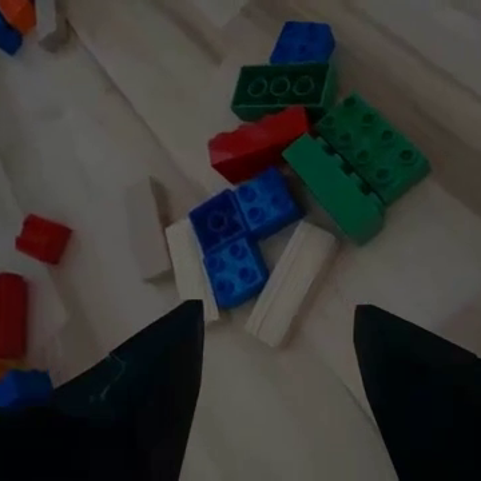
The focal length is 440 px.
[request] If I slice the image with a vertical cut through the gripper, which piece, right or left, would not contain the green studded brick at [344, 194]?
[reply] left
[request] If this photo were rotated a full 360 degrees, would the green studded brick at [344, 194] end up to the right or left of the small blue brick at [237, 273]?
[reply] right
